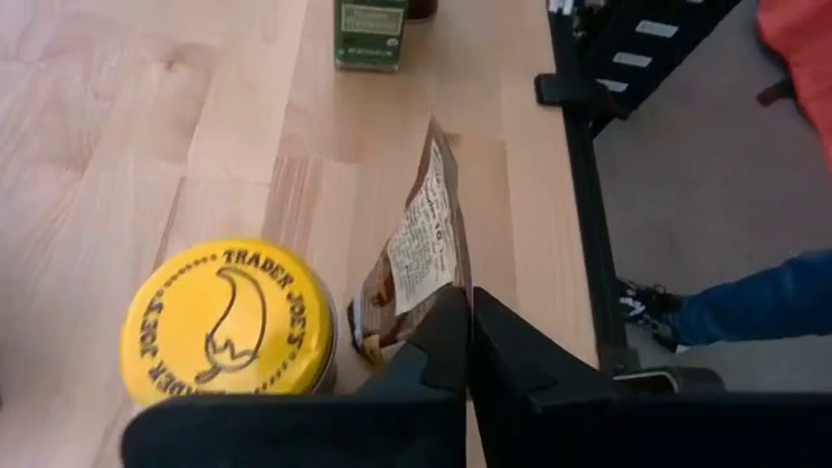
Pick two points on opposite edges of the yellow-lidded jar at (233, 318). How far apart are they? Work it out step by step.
Real span ≈ 4.8 cm
Opposite edges: (122, 327), (330, 311)
Span in the image = √((330 - 122)² + (327 - 311)²) = 209 px
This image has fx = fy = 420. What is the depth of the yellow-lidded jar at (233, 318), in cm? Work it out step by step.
Distance = focal length · real span / span in the image = 420 · 4.8 / 209 = 9.6 cm
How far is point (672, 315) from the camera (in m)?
1.10
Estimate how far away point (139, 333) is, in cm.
9.7
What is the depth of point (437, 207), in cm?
12.4
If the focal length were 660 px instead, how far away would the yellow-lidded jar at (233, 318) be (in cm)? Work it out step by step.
Distance = focal length · real span / span in the image = 660 · 4.8 / 209 = 15.2 cm
